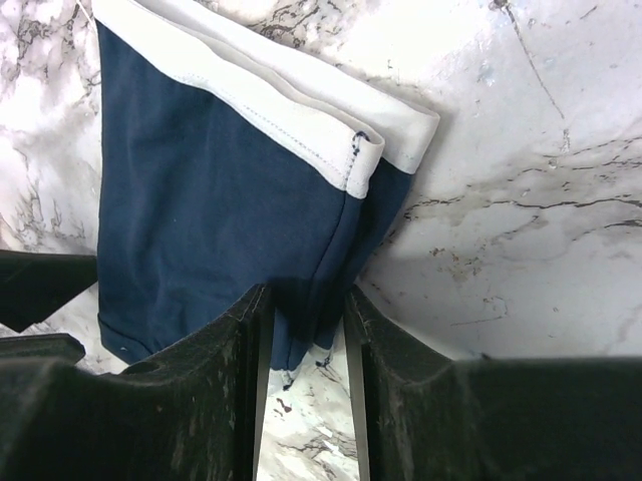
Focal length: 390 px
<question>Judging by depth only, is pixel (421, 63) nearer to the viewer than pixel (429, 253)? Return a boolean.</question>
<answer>true</answer>
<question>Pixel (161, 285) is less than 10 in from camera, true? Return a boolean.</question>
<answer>true</answer>
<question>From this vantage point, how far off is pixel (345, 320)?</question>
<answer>~5.8 in</answer>
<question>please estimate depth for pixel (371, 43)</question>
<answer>~4.4 in</answer>
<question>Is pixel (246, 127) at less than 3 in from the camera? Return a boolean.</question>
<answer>false</answer>
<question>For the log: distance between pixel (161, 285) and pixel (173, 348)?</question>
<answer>~5.2 in</answer>
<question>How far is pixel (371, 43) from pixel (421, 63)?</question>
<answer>~0.6 in</answer>
